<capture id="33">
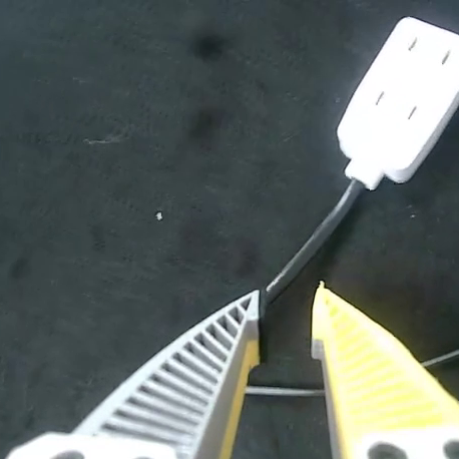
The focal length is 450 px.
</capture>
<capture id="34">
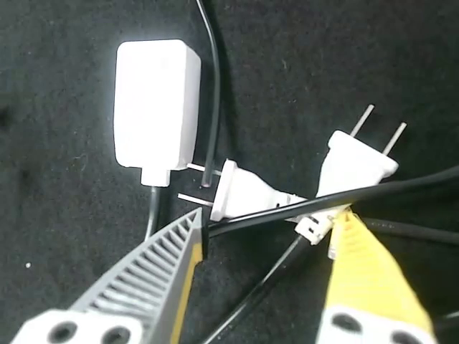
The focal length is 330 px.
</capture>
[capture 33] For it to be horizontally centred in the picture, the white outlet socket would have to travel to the left.
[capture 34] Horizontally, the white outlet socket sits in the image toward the left.
